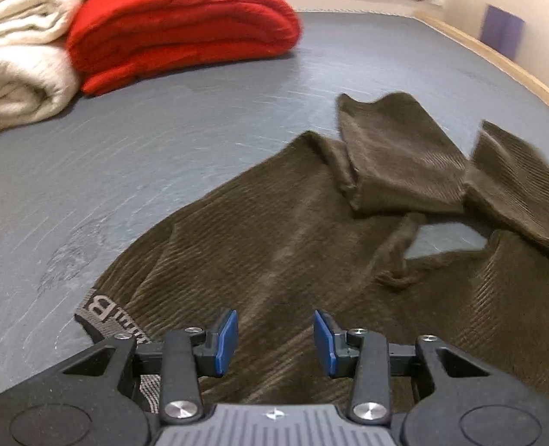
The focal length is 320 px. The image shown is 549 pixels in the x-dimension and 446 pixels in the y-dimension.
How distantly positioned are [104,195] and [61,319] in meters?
0.196

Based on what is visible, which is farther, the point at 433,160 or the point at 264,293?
the point at 433,160

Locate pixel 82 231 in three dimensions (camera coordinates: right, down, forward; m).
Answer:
(-0.260, 0.009, 0.380)

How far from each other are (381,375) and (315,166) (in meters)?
0.398

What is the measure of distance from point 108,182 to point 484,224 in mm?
562

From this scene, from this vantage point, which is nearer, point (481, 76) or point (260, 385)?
point (260, 385)

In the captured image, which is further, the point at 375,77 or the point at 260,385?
the point at 375,77

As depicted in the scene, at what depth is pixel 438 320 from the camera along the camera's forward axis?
295 mm

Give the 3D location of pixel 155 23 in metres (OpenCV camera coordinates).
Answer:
(-0.258, -0.435, 0.561)

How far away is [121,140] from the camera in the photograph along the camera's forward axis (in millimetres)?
514

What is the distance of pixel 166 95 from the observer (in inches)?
24.43

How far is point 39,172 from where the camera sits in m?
0.464

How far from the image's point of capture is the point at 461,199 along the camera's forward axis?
391 millimetres

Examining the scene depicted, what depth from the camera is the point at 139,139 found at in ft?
1.684

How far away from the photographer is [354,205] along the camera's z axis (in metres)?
0.392

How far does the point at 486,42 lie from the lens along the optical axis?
102.4 cm

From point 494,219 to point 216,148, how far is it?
43.0 cm

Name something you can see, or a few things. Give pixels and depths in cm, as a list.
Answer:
- brown pants [287,244]: 35.8 cm
- gray bed [114,157]: 48.3 cm
